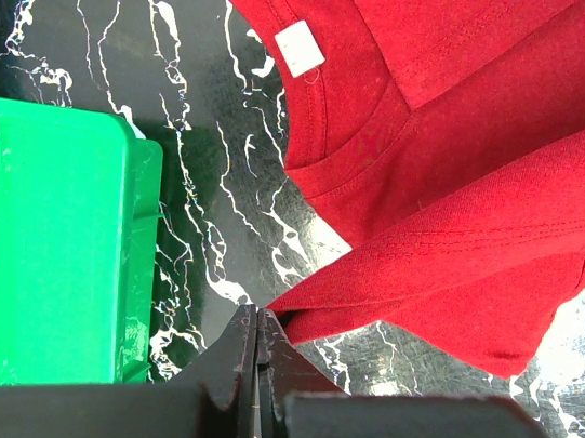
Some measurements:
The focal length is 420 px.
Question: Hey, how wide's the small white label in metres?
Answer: 0.020 m.

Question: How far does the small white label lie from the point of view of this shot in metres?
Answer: 0.239 m.

